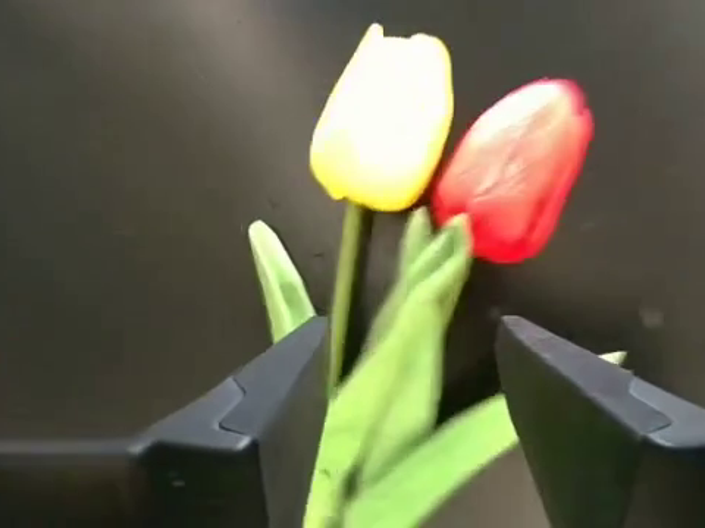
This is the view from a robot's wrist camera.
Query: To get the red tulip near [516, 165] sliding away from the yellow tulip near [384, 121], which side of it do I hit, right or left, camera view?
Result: Left.
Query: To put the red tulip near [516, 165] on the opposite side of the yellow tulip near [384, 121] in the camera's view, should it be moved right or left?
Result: Left.
